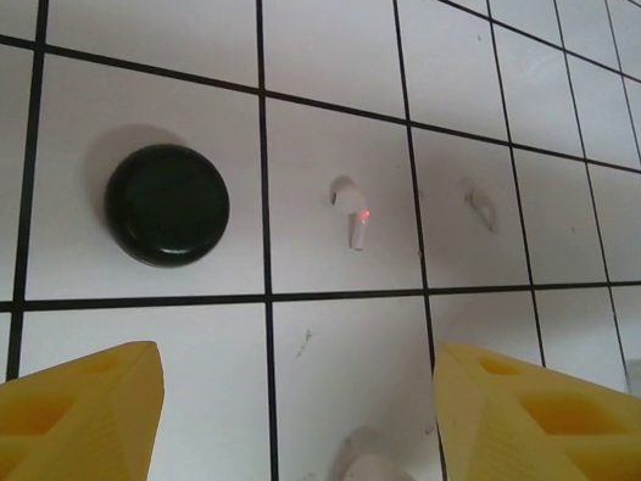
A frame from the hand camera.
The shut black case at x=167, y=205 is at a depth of 18 cm.
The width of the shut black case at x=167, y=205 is 5 cm.
